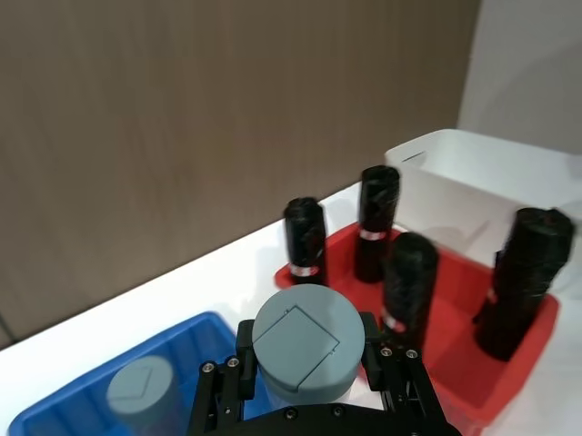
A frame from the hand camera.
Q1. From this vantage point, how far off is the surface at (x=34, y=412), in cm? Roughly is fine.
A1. 27 centimeters, roughly.

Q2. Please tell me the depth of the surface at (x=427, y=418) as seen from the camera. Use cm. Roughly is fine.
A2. 14 centimeters, roughly.

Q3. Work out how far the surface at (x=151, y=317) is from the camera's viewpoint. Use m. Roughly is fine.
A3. About 0.45 meters.

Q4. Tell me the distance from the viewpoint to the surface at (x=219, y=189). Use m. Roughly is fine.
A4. Estimated at 0.53 meters.

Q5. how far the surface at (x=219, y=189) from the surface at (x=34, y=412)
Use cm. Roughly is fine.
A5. I get 34 centimeters.

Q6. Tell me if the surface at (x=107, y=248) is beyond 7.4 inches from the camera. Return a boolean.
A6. true

